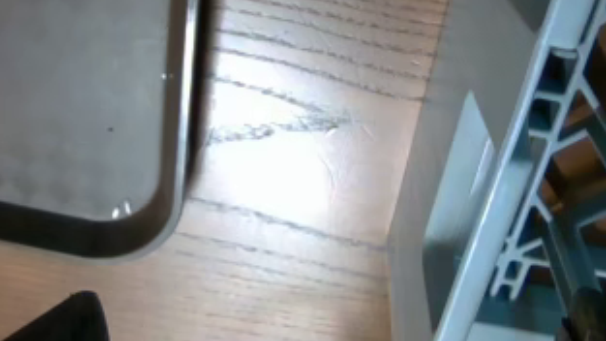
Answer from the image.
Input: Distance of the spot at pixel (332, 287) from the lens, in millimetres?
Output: 316 millimetres from the camera.
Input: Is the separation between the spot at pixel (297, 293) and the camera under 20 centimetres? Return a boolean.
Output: false
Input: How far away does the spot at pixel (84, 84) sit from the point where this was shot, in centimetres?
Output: Somewhere near 26.7 centimetres.
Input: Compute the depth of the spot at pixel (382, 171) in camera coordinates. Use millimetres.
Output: Roughly 275 millimetres from the viewpoint.
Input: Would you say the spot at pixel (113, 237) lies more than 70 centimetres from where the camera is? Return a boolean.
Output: false
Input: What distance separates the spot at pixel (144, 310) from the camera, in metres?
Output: Looks like 0.342 metres.
